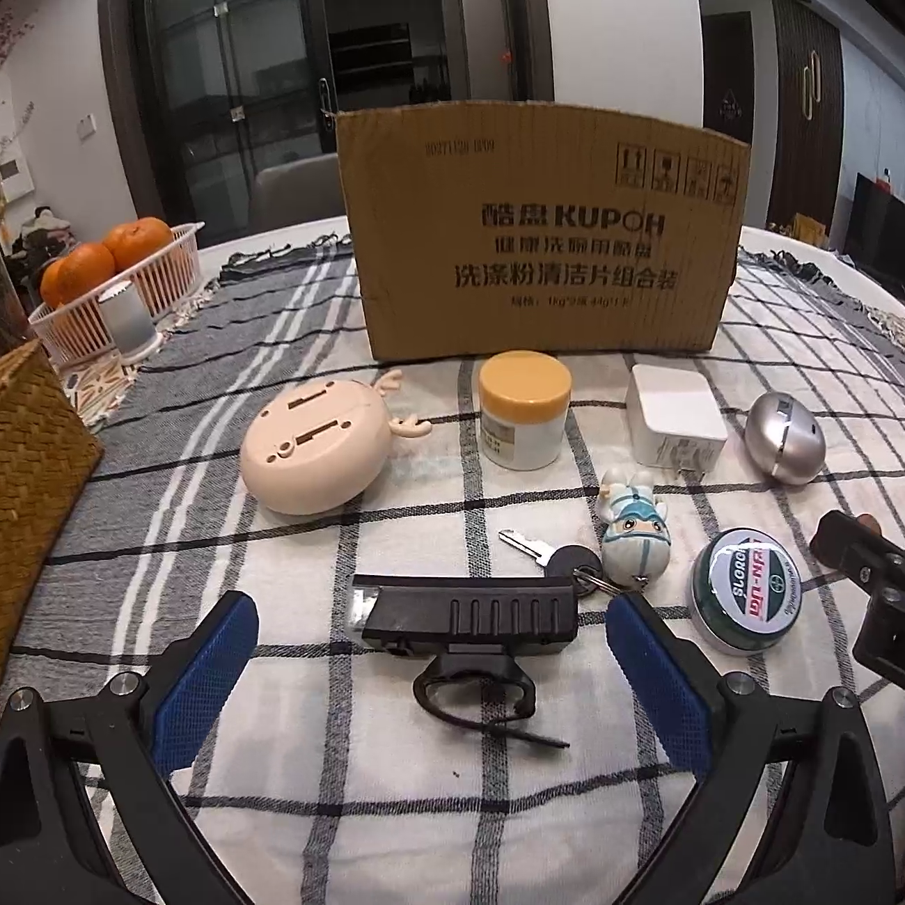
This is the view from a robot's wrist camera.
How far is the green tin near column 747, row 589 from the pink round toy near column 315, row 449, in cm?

Approx. 16.9 cm.

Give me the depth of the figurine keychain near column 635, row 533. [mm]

Approx. 132 mm.

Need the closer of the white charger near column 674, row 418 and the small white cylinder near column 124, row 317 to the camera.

The white charger.

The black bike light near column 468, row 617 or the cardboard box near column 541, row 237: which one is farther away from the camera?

The cardboard box.

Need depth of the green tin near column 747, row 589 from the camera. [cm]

Approx. 11.7 cm.

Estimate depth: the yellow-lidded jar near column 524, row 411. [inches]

Approx. 6.5 in.

